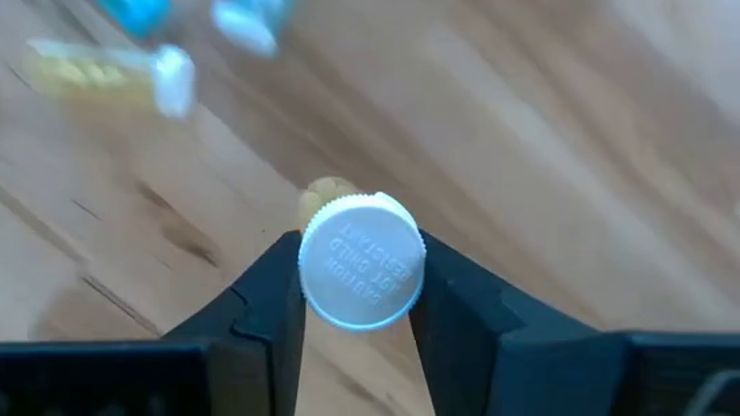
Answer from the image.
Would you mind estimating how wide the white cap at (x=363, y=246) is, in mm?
About 25 millimeters

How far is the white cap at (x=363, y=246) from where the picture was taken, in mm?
About 86 millimeters

